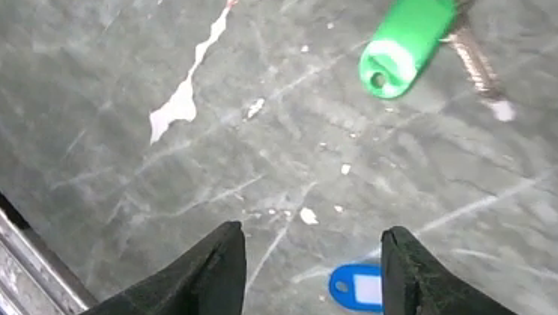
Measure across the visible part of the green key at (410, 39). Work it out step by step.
Real span ≈ 2.2 cm
Edges: (382, 22), (432, 53)
Span in the image = √((432 − 382)² + (53 − 22)²) = 59 px
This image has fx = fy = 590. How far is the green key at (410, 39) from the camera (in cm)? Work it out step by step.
Distance from the camera = focal length × real span / span in the image = 590 × 2.2 / 59 = 22.0 cm
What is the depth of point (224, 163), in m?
0.272
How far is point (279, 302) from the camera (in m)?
0.276
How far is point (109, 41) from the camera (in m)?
0.286
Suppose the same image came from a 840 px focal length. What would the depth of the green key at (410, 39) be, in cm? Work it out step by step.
Distance from the camera = focal length × real span / span in the image = 840 × 2.2 / 59 = 31.3 cm
